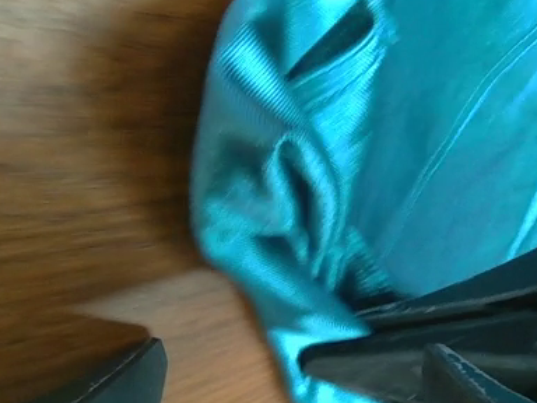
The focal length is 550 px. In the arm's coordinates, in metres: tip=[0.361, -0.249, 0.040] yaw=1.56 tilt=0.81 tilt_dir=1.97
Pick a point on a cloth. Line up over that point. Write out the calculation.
Cloth: pixel (406, 122)
Going straight down, the gripper lands at: (227, 307)
Error right in the image: about 0.077 m
Error up in the image: about 0.043 m
Image right, in the arm's axes = (cos(yaw), sin(yaw)) = (cos(1.56), sin(1.56)) = (0.011, 1.000)
Image up, in the arm's axes = (-sin(yaw), cos(yaw)) = (-1.000, 0.011)
Move = error right * image right + error up * image up = 0.077 * (0.011, 1.000) + 0.043 * (-1.000, 0.011) = (-0.042, 0.077) m
Target = tip + move = (0.361, -0.249) + (-0.042, 0.077) = (0.319, -0.172) m
Length of the move = sqrt((-0.042)^2 + 0.077^2) = 0.088 m
Already lined up (within 0.02 m)? 0.088 >= 0.02, so no
